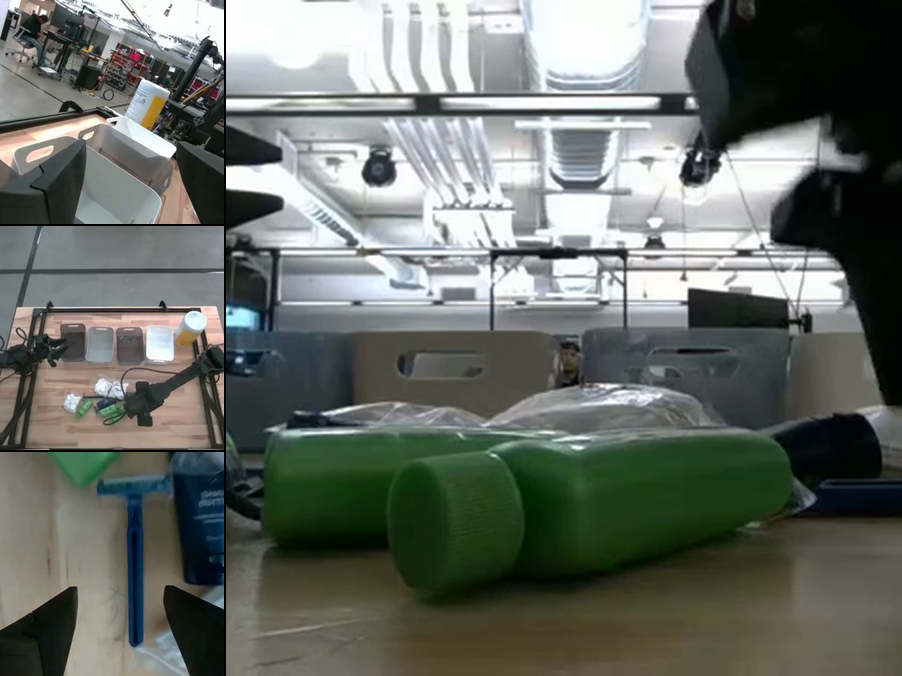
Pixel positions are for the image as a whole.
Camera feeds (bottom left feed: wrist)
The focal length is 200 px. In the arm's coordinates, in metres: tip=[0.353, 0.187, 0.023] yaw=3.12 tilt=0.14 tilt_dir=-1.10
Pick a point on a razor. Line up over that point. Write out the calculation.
Razor: pixel (134, 558)
Going straight down, the gripper lands at: (124, 581)
Gap right in the picture ≈ 0.006 m
Gap up in the picture ≈ 0.016 m
Picture right, in the arm's axes = (cos(yaw), sin(yaw)) = (cos(3.12), sin(3.12)) = (-1.000, 0.022)
Picture up, in the arm's axes = (-sin(yaw), cos(yaw)) = (-0.022, -1.000)
Move = gap right × picture right + gap up × picture up = 0.006 × (-1.000, 0.022) + 0.016 × (-0.022, -1.000) = (-0.006, -0.016) m
Target = tip + move = (0.353, 0.187) + (-0.006, -0.016) = (0.347, 0.171) m
Distance to move = √((-0.006)² + (-0.016)²) = 0.017 m
Lined up before the move (within 0.02 m)? 0.017 < 0.02, so yes
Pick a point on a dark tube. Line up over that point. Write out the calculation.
Dark tube: pixel (209, 526)
Going straight down, the gripper lands at: (124, 581)
Gap right in the picture ≈ 0.046 m
Gap up in the picture ≈ 0.037 m
Picture right, in the arm's axes = (cos(yaw), sin(yaw)) = (cos(3.12), sin(3.12)) = (-1.000, 0.022)
Picture up, in the arm's axes = (-sin(yaw), cos(yaw)) = (-0.022, -1.000)
Move = gap right × picture right + gap up × picture up = 0.046 × (-1.000, 0.022) + 0.037 × (-0.022, -1.000) = (-0.047, -0.036) m
Target = tip + move = (0.353, 0.187) + (-0.047, -0.036) = (0.306, 0.151) m
Distance to move = √((-0.047)² + (-0.036)²) = 0.059 m
Lined up before the move (within 0.02 m)? 0.059 ≥ 0.02, so no
